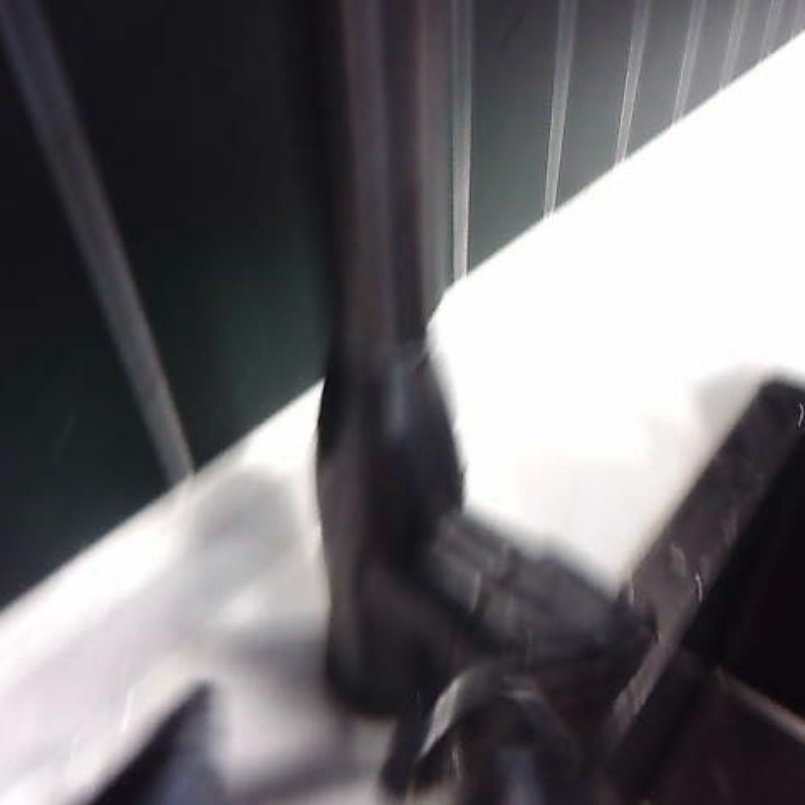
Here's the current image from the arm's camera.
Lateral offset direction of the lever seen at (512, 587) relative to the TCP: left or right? right
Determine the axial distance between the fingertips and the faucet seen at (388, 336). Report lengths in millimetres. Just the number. 76
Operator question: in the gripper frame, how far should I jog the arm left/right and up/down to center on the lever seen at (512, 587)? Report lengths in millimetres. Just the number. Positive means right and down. (26, 41)
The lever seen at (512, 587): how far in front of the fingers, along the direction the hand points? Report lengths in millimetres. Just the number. 66
